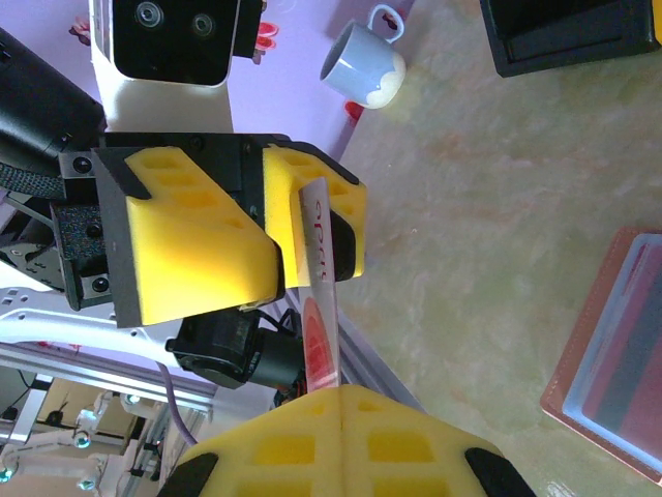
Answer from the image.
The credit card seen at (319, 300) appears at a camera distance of 10.8 centimeters.
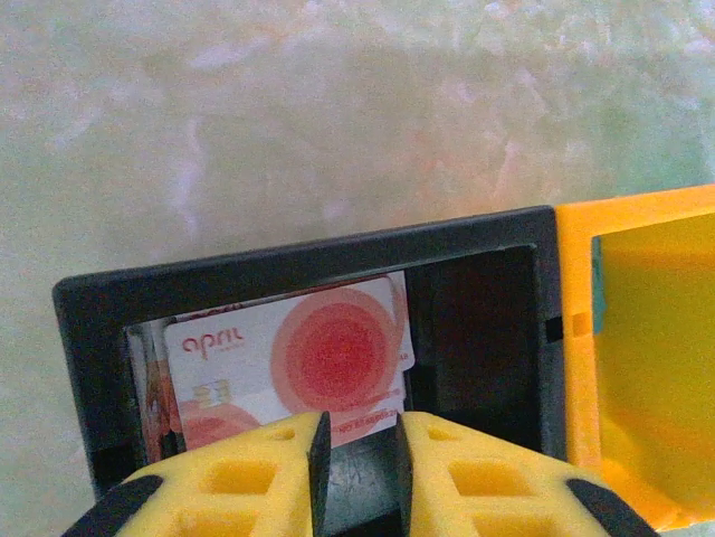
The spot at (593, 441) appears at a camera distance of 13.2 centimeters.
